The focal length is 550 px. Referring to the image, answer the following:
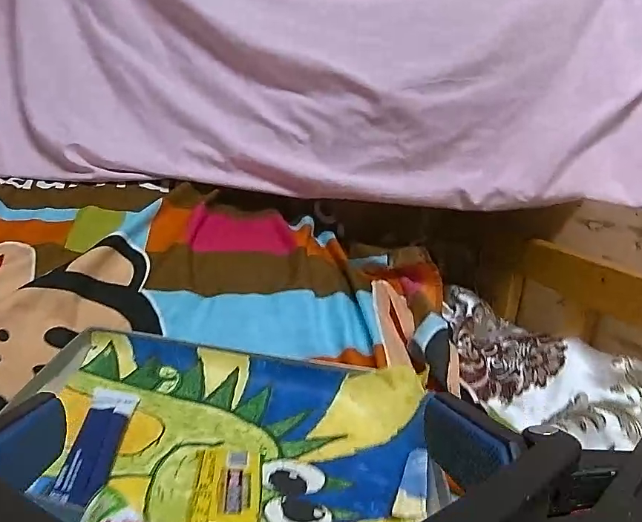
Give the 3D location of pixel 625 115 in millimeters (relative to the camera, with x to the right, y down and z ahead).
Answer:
(437, -202, 683)

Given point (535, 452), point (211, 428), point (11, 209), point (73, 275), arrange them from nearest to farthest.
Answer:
point (535, 452) → point (211, 428) → point (73, 275) → point (11, 209)

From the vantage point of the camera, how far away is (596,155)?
2.266ft

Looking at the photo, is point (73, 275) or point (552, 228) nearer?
point (73, 275)

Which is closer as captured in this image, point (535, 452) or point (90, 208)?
point (535, 452)

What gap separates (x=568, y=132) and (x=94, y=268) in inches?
25.03

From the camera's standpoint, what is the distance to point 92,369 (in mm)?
525

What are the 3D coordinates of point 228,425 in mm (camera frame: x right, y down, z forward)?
(-81, 149, 482)

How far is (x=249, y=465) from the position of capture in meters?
0.418

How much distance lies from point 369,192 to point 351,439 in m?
0.363

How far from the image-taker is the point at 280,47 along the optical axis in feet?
2.432

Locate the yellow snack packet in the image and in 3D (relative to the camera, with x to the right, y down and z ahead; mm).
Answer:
(224, 488), at (-68, 169, 384)

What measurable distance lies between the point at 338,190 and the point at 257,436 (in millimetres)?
381

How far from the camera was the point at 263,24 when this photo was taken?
754 millimetres

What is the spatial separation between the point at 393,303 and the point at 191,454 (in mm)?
352

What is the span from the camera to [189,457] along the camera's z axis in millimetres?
432

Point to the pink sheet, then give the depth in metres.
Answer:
[276,35], 0.748 metres

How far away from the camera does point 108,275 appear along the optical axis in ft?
1.995

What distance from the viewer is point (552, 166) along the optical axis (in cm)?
69.6
